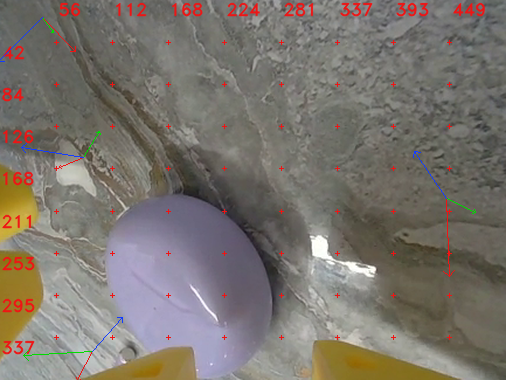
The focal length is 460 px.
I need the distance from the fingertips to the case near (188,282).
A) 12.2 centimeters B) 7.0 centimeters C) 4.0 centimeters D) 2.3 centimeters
D

